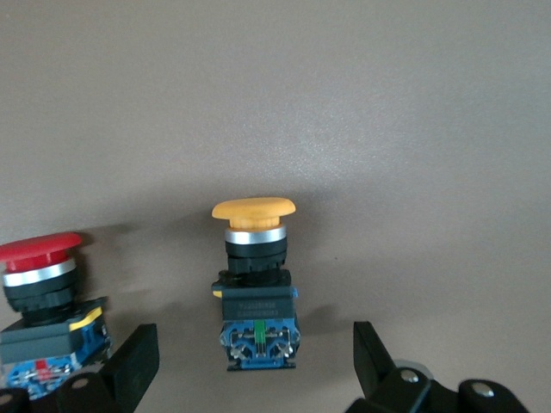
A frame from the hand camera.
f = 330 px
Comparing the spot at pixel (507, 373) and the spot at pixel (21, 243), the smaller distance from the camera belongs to the spot at pixel (21, 243).
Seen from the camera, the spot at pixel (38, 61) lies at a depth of 174 mm.
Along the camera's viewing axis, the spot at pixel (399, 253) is 184 mm out.
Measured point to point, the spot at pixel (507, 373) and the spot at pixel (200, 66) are 242 mm apart.
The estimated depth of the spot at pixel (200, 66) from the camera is 176 mm.
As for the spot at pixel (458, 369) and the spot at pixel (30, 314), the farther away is the spot at pixel (458, 369).
